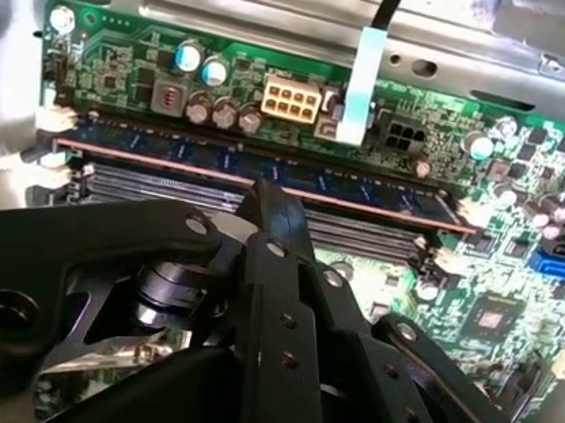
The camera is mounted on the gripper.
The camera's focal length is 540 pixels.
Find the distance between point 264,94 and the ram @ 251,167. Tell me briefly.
They're about 2.7 cm apart.
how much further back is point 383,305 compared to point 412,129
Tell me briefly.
Roughly 4.2 cm farther from the camera.
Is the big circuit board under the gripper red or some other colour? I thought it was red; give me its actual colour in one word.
Green
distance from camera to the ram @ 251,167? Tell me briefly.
The camera is 17.6 cm from the ram @ 251,167.
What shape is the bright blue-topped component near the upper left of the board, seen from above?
Round
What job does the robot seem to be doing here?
Handling a computer memory module
